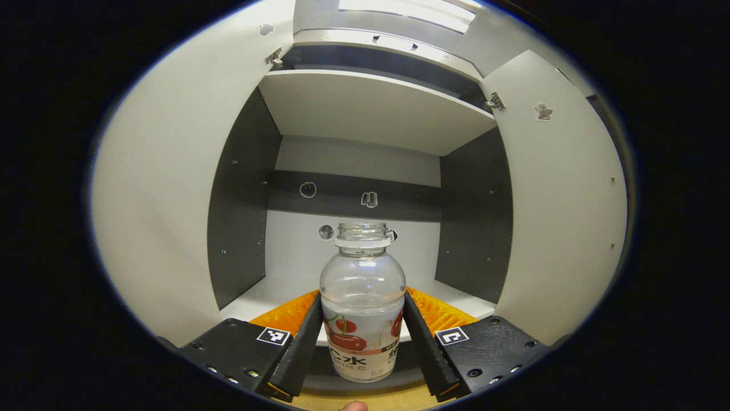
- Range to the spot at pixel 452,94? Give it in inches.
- 14.4 in
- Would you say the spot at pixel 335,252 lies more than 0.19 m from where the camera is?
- Yes
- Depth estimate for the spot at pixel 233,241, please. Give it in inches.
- 9.5 in
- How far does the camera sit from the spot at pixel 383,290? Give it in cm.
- 10.3 cm
